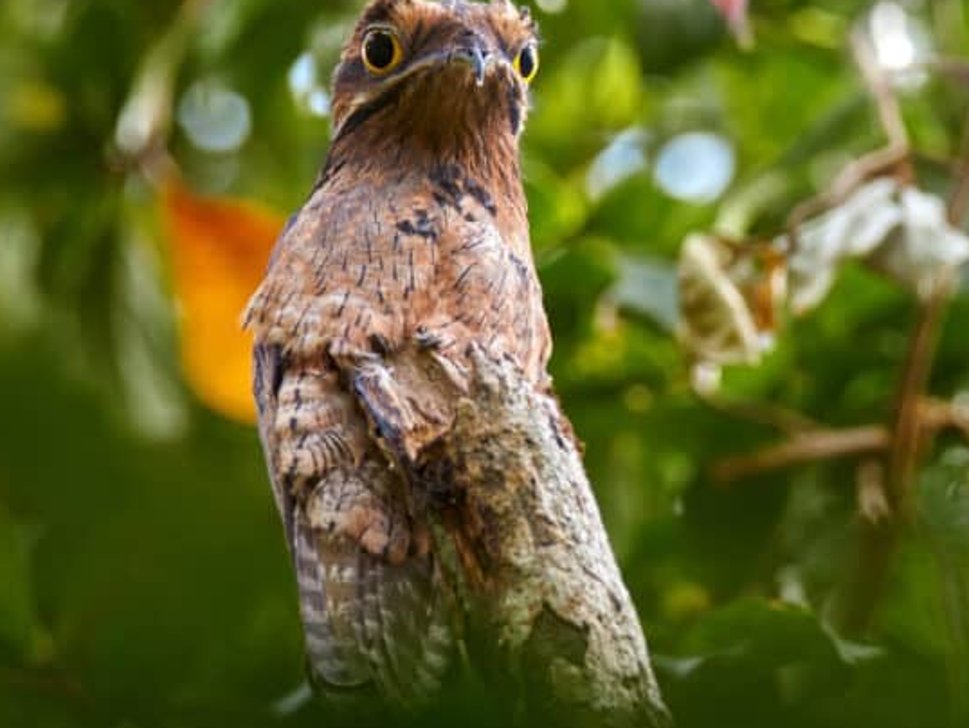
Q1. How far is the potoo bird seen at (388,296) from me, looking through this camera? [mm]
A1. 939mm.

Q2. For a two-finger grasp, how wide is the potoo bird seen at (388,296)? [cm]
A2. 11.3cm.

